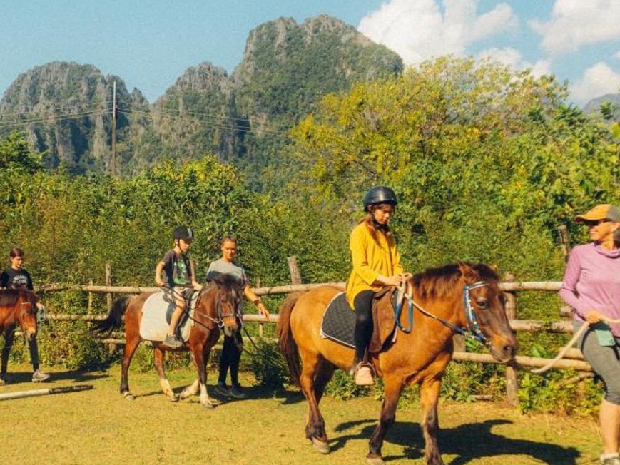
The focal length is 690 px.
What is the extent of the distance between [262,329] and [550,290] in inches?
180

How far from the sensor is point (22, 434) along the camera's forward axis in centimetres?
776

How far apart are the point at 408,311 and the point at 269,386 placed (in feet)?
16.9

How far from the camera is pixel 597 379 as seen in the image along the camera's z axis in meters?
8.51

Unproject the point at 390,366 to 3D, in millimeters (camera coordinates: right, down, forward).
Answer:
(692, 1237, 6603)

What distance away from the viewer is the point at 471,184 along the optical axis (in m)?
20.4

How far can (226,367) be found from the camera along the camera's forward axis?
10.8m

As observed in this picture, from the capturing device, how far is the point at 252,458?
6924 millimetres

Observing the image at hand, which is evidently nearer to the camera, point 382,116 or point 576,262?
point 576,262

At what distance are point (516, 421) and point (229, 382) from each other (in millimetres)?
4755

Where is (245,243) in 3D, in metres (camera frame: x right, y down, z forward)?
(-1.23, 0.21, 12.60)

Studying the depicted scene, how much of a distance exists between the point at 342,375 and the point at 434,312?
426 cm

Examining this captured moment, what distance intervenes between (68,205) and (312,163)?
30067 mm

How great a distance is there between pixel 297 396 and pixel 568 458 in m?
4.29

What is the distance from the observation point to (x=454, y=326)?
250 inches

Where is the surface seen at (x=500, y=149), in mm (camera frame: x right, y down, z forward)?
(7396, -3351, 29766)

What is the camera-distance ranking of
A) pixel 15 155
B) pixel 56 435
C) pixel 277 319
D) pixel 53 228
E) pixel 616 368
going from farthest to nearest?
pixel 15 155 → pixel 53 228 → pixel 277 319 → pixel 56 435 → pixel 616 368

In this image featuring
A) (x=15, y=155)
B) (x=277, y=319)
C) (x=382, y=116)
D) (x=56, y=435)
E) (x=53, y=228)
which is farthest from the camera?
(x=15, y=155)

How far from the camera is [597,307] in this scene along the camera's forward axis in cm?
621

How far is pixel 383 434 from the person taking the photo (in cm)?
664

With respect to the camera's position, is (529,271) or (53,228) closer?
(529,271)

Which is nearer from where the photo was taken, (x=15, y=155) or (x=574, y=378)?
(x=574, y=378)

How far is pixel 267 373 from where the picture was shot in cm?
1113
